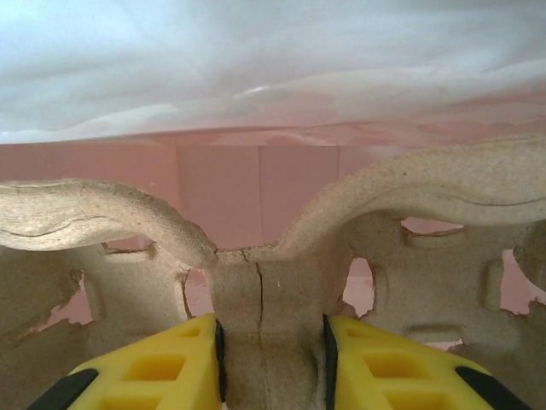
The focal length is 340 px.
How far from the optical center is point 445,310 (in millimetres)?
98

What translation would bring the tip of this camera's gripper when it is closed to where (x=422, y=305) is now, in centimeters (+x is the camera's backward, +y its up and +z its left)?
(-0.6, 0.6, -4.4)

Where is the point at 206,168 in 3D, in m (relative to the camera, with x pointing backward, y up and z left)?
(-0.280, 0.031, 0.052)

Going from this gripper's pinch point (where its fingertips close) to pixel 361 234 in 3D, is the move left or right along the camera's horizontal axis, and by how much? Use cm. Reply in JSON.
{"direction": "right", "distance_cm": 2.5}

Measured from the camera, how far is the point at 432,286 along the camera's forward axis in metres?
0.097

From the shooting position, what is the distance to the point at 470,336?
99 mm

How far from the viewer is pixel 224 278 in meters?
0.077

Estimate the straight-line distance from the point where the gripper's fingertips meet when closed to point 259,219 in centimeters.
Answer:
19.2

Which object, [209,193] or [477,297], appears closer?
[477,297]

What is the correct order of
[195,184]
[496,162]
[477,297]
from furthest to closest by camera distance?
1. [195,184]
2. [477,297]
3. [496,162]

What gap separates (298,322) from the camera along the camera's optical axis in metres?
0.078

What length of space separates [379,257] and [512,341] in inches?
1.85

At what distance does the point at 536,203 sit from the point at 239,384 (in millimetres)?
77

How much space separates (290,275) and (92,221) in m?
0.048

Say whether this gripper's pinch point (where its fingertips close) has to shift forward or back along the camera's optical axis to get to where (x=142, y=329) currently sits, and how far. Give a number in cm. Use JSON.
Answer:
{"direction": "forward", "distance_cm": 2.0}

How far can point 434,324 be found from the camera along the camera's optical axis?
0.100 meters

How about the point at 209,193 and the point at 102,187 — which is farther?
the point at 209,193

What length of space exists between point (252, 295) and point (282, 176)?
0.661 ft

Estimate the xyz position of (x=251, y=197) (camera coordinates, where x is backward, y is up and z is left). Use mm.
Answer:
(-280, 7, 15)

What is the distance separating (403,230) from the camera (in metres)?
0.095

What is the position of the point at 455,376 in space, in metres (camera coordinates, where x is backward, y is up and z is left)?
(-0.059, -0.030, -0.033)

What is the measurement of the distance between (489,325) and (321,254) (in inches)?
2.41

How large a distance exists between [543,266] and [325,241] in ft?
0.203

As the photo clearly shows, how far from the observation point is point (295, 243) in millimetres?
74

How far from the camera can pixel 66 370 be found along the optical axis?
0.388 feet

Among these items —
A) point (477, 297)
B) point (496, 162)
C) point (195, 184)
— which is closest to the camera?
point (496, 162)
